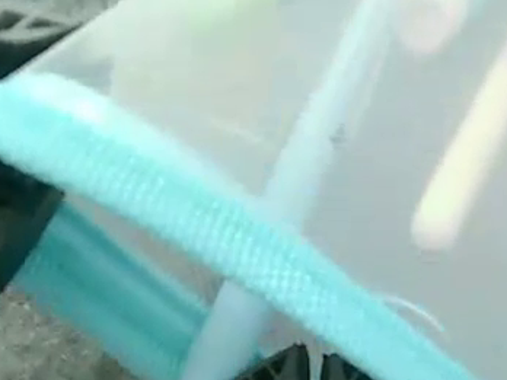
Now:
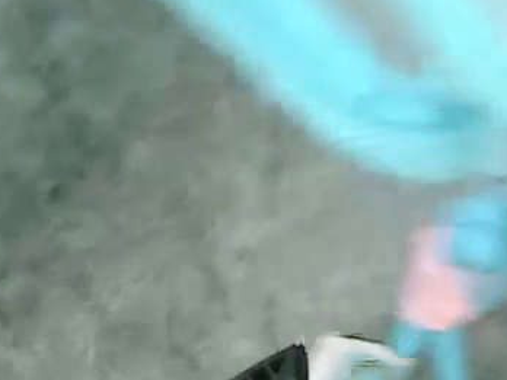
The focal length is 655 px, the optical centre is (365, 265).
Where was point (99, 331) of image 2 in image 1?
out of view
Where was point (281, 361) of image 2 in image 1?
on the gripper
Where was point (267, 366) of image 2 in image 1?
on the gripper
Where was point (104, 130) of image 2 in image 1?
out of view
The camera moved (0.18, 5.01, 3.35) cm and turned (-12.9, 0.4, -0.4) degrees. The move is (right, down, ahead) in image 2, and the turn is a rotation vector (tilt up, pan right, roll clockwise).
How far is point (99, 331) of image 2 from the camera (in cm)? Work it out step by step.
Match in image 1: out of view, so can't triangulate
Depth by eye ≈ 16.6 cm
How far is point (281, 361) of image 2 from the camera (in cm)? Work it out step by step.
Match in image 1: it moves with the camera, so can't triangulate
Depth by eye ≈ 12.3 cm
